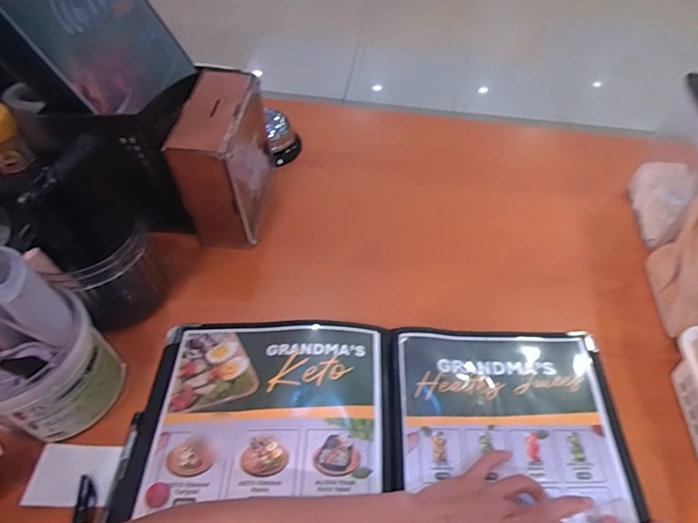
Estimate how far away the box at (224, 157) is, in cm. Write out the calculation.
Endpoints: (203, 68), (232, 247)
True span ≈ 22.1 cm
Span in pixels = sqrt((232 - 203)^2 + (247 - 68)^2) = 181 px
Focal length ≈ 460 px
Depth = focal length * true span / span in pixels = 460 * 22.1 / 181 = 56.2 cm
